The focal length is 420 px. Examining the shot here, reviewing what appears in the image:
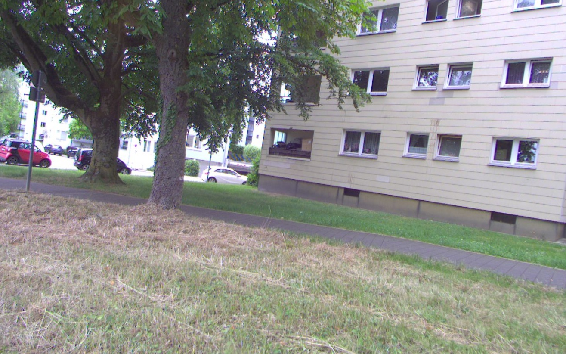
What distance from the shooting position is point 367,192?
1854cm

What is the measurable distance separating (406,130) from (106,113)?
1168 cm

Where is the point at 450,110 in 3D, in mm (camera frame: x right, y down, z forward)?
(6355, -2444, 16487)

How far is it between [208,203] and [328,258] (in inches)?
293

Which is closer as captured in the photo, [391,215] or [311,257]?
[311,257]

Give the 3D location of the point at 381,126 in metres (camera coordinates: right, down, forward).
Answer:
(4.17, -2.05, 18.34)

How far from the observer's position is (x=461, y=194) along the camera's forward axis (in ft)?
52.5

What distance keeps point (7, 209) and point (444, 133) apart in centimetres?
1464

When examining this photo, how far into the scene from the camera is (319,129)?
66.9 feet

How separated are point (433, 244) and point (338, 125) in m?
10.4

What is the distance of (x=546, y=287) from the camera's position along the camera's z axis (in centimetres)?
651

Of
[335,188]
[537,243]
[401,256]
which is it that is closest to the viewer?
[401,256]

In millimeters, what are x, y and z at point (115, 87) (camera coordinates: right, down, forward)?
(-6203, -3201, 15527)

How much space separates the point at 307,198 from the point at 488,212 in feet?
26.2

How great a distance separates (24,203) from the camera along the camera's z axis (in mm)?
7973

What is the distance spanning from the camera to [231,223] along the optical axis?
8.87 metres

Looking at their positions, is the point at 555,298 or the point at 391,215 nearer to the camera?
the point at 555,298

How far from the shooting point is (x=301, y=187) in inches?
820

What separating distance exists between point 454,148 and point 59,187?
14.1 meters

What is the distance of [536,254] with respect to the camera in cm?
1056

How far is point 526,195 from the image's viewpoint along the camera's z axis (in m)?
14.7

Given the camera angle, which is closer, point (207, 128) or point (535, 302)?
point (535, 302)

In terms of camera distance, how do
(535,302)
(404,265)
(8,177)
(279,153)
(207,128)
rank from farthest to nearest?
(279,153) > (207,128) > (8,177) > (404,265) > (535,302)
